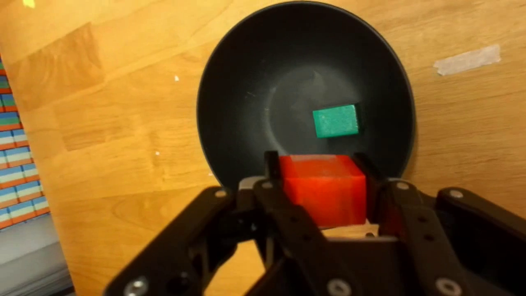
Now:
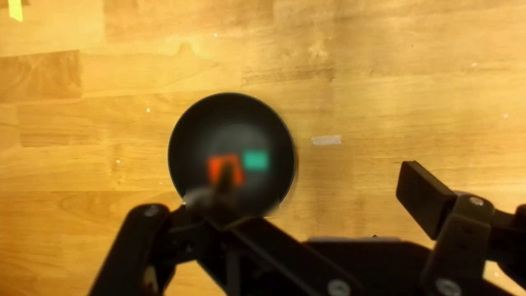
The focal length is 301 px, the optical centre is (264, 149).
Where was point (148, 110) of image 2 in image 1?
[176, 78]
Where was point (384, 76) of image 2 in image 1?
out of view
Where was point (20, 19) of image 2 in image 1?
[33, 4]
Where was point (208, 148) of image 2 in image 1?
[260, 116]
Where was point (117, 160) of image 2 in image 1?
[156, 152]
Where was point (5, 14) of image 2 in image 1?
[20, 3]
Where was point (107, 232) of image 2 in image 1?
hidden
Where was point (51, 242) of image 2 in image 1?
[114, 254]
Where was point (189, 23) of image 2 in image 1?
out of view
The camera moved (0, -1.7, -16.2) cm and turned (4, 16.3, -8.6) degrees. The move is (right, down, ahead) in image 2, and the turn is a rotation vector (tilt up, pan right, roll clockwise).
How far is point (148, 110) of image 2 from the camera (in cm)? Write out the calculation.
In image 1: (176, 78)
Lens distortion: small
With the camera's turn undone = (176, 78) rotated by (-4, -16.3, 8.6) degrees = (87, 72)
Parallax in x = 87 - 148 = -61 px
Pixels from centre = 87 - 264 = -177 px
Depth = (focal length × move right - pixels from centre × move ahead) / parallax = (301 × 0 - (-177) × (-16.2)) / (-61) = (0 - 2867.4) / (-61) = -2867.4 / (-61) = 47.0 cm
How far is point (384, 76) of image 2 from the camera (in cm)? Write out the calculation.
In image 1: out of view, so can't triangulate
Depth ≈ 40.2 cm
